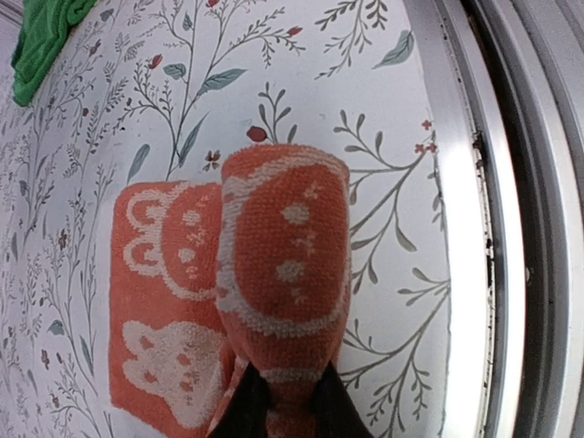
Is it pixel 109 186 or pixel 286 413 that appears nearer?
pixel 286 413

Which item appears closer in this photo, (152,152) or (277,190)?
(277,190)

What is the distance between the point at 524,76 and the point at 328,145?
9.6 cm

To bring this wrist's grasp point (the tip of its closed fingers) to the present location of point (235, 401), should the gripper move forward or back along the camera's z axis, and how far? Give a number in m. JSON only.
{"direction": "back", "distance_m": 0.028}

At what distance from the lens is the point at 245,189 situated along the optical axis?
0.081 metres

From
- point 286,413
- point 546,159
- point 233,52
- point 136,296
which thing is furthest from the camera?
point 233,52

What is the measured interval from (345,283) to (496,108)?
0.366 ft

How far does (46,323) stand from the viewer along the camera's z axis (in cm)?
18.4

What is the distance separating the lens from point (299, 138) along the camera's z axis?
13.0 centimetres

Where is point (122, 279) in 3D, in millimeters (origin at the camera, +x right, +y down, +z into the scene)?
(-80, 31, 132)

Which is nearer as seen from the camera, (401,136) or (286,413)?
(286,413)

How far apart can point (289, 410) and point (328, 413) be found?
18 millimetres

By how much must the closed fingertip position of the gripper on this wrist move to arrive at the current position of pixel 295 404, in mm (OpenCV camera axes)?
(1, 0, -19)

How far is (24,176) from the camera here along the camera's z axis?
0.237 meters

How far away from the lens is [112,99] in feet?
0.624

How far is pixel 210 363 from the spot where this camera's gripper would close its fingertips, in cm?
3.9

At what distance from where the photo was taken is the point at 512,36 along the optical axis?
10.2cm

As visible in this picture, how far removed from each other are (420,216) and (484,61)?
0.094 m

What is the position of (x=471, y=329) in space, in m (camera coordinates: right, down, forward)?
(0.068, 0.043, 0.097)

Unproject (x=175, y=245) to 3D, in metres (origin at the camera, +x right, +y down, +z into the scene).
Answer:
(-0.047, 0.013, 0.123)

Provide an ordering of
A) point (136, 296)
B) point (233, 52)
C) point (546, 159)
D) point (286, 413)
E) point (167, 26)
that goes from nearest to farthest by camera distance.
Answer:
point (286, 413), point (546, 159), point (136, 296), point (233, 52), point (167, 26)

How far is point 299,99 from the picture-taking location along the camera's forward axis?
13.4 centimetres

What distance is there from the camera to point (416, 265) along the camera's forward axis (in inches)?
4.14

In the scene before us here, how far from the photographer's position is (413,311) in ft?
0.336

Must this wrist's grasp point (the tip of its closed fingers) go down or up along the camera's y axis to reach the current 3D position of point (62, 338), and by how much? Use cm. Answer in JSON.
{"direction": "down", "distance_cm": 3.8}

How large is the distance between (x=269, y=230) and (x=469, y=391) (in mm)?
100

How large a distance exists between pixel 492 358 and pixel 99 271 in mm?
215
